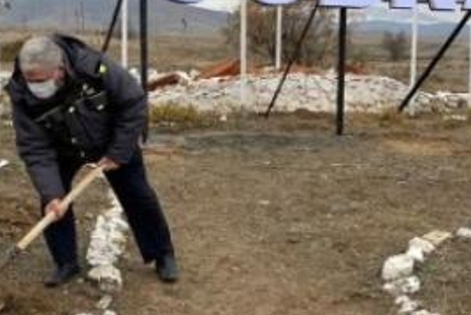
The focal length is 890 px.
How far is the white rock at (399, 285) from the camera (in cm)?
589.5
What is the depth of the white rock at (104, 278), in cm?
568.4
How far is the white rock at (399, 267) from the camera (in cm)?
619.9
